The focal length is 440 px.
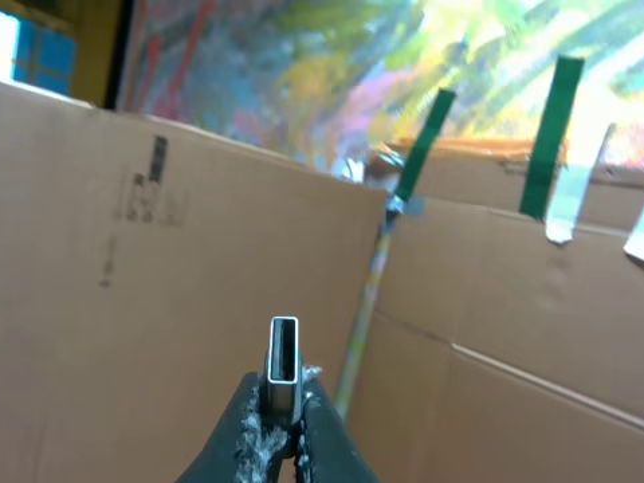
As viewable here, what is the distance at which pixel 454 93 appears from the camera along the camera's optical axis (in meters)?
0.944

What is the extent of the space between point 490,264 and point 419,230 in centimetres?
16.6

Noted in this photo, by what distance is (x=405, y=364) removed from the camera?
0.965 meters

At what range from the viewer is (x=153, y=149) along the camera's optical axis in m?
0.569

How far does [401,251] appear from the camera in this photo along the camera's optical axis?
38.98 inches

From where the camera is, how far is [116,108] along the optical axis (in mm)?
1906

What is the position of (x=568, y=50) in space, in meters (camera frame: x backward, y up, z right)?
(-0.815, 0.345, 0.443)

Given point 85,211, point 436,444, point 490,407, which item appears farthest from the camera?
point 436,444

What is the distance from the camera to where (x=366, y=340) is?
1.030 meters

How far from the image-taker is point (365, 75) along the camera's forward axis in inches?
42.76

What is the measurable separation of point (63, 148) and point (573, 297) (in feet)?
2.678

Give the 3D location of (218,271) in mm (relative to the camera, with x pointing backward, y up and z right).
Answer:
(-697, -49, -169)

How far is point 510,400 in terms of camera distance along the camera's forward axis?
829 mm

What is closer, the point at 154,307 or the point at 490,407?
the point at 154,307

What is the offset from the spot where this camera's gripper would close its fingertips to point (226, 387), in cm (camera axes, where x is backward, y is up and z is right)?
(-67.9, -22.9, -16.5)

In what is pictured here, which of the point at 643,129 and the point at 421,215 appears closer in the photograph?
the point at 643,129

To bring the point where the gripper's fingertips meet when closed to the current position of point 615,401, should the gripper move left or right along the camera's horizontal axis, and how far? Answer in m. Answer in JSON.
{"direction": "right", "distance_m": 0.479}

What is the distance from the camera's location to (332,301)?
926 mm

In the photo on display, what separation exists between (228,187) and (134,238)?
6.46 inches

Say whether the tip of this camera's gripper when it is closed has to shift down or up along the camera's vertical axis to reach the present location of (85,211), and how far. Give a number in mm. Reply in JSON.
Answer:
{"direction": "up", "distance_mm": 72}

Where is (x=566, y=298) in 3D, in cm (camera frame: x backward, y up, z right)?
(-78.4, -9.9, 42.3)

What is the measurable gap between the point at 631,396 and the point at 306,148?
868mm

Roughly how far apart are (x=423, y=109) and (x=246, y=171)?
0.490 m

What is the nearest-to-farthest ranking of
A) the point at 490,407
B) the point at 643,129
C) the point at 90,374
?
the point at 90,374, the point at 643,129, the point at 490,407

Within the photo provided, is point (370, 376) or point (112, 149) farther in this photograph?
point (370, 376)

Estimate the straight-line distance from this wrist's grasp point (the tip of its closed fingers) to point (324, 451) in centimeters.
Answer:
3.5

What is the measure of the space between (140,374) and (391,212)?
631 millimetres
